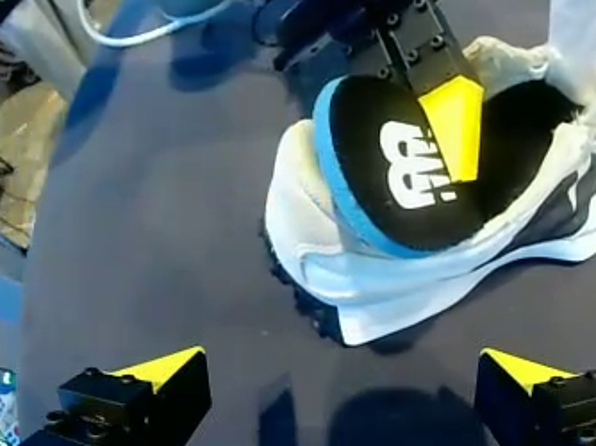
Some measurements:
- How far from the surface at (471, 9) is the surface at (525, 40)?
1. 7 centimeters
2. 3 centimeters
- 1
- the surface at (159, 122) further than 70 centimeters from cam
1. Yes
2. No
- 2
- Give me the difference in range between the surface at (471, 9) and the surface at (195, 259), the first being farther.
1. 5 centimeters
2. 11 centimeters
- 1
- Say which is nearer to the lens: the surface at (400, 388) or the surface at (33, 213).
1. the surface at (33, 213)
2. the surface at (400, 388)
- 2
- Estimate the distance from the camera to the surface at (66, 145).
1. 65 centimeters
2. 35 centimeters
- 2
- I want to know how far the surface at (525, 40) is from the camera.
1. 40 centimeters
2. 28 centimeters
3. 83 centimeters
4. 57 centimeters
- 2
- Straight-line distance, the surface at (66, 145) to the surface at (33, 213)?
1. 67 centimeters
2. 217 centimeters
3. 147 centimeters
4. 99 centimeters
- 3
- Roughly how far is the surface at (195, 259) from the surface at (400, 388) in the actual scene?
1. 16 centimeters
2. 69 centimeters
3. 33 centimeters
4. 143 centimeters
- 1
